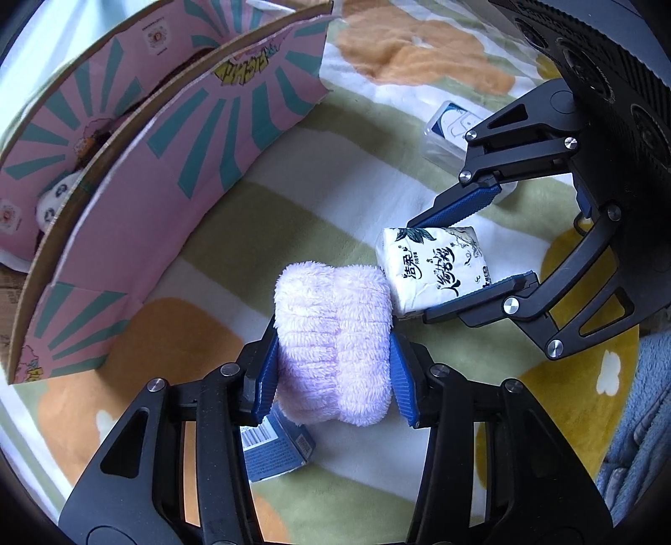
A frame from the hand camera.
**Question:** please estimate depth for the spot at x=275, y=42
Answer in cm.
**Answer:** 11.3 cm

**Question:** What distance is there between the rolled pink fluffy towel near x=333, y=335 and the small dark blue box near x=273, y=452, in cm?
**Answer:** 7.5 cm

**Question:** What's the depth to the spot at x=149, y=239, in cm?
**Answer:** 13.7 cm

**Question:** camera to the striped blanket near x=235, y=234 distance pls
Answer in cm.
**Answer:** 16.7 cm

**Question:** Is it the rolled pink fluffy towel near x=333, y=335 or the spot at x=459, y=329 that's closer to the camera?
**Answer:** the rolled pink fluffy towel near x=333, y=335

